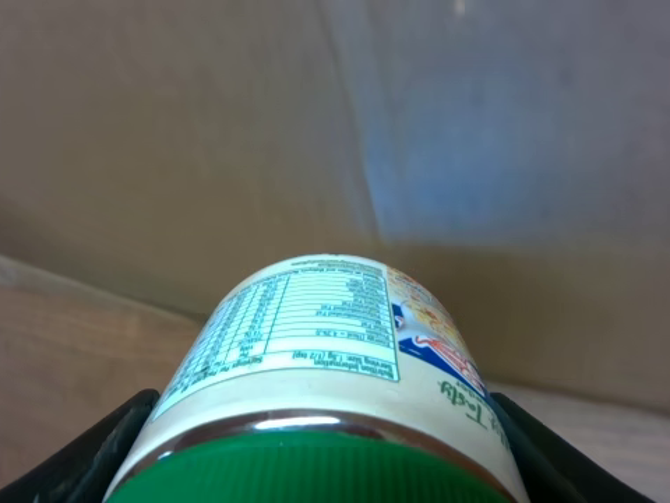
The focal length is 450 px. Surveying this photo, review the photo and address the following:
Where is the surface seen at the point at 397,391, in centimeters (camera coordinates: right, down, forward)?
(0.9, 2.0, 6.6)

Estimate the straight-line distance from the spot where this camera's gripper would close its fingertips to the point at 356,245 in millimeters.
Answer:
150

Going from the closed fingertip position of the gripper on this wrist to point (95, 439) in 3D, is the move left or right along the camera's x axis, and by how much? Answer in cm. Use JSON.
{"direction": "left", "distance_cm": 3.6}

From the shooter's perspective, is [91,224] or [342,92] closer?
[342,92]

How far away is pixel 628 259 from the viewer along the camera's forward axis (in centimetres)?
18.3

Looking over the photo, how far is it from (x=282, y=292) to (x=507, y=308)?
0.173m

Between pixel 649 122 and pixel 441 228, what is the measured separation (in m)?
0.087

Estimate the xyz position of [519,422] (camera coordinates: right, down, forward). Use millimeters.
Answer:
(32, 29, 78)

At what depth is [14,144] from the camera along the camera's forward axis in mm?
300

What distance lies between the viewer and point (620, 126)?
0.147 meters

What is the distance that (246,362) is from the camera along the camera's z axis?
0.071 m

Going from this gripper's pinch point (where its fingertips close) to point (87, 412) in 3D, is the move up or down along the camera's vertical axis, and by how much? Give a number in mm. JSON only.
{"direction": "down", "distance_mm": 88}

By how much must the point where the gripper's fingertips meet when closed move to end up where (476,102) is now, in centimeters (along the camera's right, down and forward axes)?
(5.1, -8.6, 6.3)

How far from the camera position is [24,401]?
363 mm

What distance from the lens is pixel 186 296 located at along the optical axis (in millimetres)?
370

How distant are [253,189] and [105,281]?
0.259m

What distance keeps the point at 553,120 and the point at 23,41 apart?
0.247 m

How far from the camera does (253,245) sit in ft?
0.912

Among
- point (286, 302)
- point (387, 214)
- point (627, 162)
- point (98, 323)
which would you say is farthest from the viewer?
point (98, 323)

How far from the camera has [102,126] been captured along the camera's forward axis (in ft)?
0.813

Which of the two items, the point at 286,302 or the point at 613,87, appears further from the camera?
the point at 613,87

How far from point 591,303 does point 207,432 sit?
19.9 centimetres

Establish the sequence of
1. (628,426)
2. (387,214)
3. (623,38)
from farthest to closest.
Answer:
1. (628,426)
2. (387,214)
3. (623,38)

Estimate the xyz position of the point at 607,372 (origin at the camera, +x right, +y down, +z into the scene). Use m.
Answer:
(0.143, 0.063, 0.239)

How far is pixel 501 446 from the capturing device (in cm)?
7.1

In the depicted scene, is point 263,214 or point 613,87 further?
point 263,214

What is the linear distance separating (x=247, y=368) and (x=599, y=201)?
0.154 m
